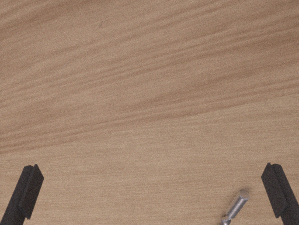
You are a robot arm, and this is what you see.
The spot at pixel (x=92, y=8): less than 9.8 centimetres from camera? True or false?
False

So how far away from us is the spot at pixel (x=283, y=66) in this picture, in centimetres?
15.0 centimetres

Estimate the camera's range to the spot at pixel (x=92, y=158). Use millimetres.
221 millimetres

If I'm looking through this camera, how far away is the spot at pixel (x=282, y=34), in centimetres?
13.7 centimetres

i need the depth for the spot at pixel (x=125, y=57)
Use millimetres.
152 millimetres

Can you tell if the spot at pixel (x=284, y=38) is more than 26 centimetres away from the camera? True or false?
False

